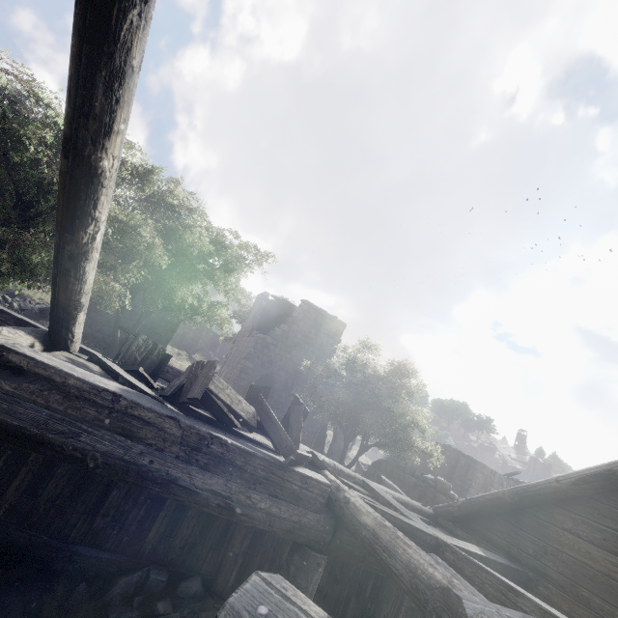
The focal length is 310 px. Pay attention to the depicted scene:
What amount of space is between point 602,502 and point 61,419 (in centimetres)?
857

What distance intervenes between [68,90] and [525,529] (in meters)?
9.73

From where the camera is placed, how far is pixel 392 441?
611 inches

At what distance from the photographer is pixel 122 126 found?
275 centimetres

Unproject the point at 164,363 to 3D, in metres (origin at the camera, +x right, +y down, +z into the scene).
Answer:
(-2.47, 0.93, 5.29)

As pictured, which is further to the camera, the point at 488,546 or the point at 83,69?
the point at 488,546

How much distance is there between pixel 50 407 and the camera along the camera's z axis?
10.7 ft

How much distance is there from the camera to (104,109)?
2531mm

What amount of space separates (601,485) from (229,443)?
6.73 meters

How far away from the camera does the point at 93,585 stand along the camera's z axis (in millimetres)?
5191

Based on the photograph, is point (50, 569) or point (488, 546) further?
point (488, 546)

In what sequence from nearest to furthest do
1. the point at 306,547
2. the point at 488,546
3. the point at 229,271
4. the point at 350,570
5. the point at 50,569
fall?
the point at 306,547 < the point at 50,569 < the point at 488,546 < the point at 350,570 < the point at 229,271

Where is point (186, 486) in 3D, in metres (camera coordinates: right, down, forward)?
(-1.43, 2.07, 3.61)

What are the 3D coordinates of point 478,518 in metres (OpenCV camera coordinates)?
(3.87, 4.78, 7.06)

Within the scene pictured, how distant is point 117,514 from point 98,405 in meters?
3.58

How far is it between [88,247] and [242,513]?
12.1 ft

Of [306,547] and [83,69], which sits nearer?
[83,69]

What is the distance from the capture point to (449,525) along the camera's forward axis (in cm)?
737

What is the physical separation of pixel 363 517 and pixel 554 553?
15.5 ft

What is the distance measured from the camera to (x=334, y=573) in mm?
6945

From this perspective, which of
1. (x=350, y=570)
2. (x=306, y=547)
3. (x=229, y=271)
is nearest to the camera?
(x=306, y=547)

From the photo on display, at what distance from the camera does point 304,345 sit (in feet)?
73.6

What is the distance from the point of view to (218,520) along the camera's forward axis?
6.21 metres
